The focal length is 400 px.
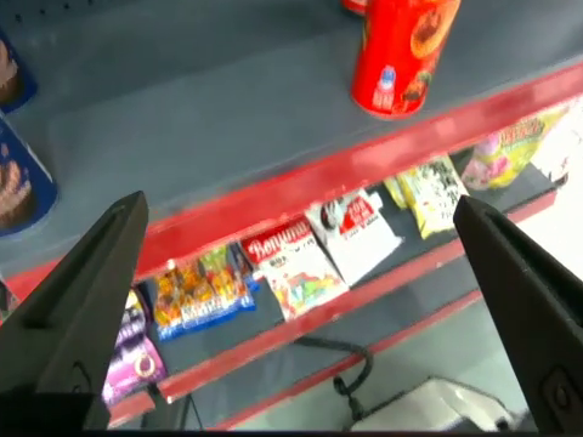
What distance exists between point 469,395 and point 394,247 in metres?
0.422

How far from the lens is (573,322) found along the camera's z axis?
82 millimetres

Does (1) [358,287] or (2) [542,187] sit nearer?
(1) [358,287]

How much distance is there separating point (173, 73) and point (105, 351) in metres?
0.334

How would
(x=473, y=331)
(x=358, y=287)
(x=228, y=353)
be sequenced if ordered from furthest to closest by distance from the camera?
(x=473, y=331) > (x=358, y=287) > (x=228, y=353)

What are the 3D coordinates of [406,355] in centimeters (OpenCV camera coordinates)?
(33.5, 40.1, 117.3)

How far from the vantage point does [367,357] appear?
104.0 cm

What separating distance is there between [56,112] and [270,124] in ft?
0.623

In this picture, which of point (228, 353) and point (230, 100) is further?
point (228, 353)

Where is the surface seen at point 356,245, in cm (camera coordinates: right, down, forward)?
(11.5, 4.9, 71.4)

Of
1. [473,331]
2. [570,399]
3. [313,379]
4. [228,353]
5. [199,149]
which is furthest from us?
[473,331]

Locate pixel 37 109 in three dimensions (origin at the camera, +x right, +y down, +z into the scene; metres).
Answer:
(-0.226, -0.097, 0.344)

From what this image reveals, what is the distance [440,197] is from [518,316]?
72.6cm

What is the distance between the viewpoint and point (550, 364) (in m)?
0.086

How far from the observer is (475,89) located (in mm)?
367

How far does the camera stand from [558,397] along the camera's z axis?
0.083 metres

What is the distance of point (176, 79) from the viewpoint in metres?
0.369

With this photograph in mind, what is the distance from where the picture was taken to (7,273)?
0.846 feet

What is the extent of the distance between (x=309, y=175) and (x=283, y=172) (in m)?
0.021

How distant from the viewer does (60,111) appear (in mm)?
344

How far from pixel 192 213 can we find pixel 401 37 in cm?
19.7

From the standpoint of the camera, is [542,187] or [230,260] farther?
[542,187]

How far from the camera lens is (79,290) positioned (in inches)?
3.34
